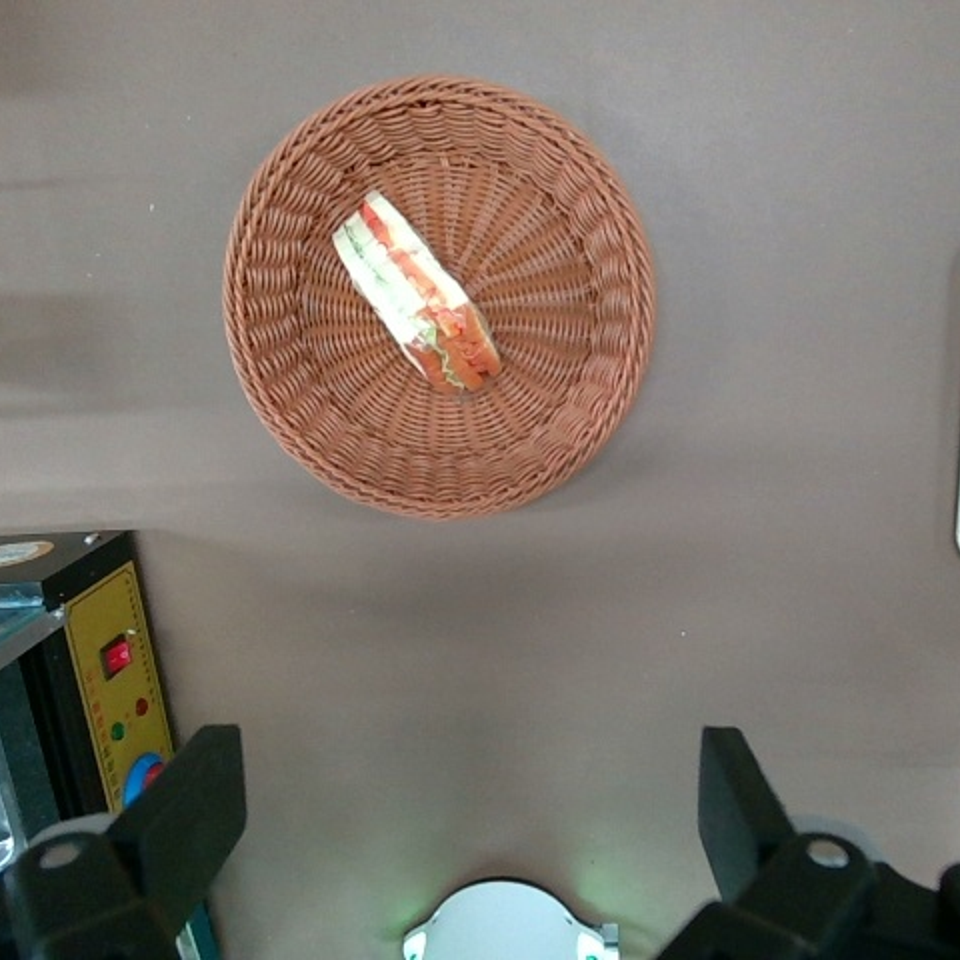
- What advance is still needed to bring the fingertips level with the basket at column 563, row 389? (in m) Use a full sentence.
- Measured along the approach axis, the fingertips are short of the basket at column 563, row 389 by 0.427 m.
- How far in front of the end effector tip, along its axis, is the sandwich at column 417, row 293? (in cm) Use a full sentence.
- Measured along the approach axis, the fingertips are short of the sandwich at column 417, row 293 by 32.6 cm.
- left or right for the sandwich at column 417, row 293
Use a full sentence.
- Relative to my fingers, the sandwich at column 417, row 293 is on my left.
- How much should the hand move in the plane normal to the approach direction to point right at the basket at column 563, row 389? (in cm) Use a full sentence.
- In the gripper frame, pointing the fingers straight at the basket at column 563, row 389 calls for a shift of 3.5 cm right and 5.8 cm up.
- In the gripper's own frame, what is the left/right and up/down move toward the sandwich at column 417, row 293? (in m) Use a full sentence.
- Aligning the claw with the sandwich at column 417, row 293 in the tool frame takes 0.057 m left and 0.119 m up.
